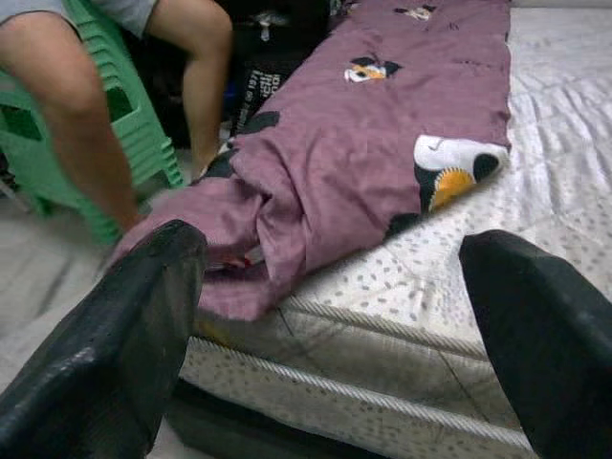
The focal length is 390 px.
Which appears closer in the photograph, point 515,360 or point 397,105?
point 515,360

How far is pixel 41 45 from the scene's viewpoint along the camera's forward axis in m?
0.647

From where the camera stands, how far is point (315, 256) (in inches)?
14.40

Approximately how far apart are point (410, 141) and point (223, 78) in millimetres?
743

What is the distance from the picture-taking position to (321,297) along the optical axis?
1.254 feet

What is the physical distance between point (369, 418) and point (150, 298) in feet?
1.266

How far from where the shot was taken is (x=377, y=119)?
2.053ft

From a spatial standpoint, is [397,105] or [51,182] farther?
[51,182]

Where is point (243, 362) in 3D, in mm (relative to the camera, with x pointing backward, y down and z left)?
(-411, 142, 65)

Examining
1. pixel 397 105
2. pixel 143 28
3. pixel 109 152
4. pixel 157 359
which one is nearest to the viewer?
pixel 157 359

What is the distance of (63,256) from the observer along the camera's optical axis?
102.7cm

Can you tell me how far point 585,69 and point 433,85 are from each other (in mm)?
376

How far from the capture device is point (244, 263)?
37.6 cm

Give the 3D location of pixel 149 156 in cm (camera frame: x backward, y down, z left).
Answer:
(-110.3, -19.8, 43.9)

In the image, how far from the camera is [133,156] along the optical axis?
105.5 cm

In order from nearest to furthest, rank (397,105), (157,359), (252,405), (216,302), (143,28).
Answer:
1. (157,359)
2. (216,302)
3. (252,405)
4. (397,105)
5. (143,28)

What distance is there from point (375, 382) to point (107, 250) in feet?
2.965

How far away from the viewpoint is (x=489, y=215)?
0.475 metres

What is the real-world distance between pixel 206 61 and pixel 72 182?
0.446 m

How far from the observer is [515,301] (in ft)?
0.254

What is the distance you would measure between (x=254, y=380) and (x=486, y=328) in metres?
0.376

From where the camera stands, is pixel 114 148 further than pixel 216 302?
Yes

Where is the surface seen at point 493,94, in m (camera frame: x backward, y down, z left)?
(-0.695, -0.235, -0.334)
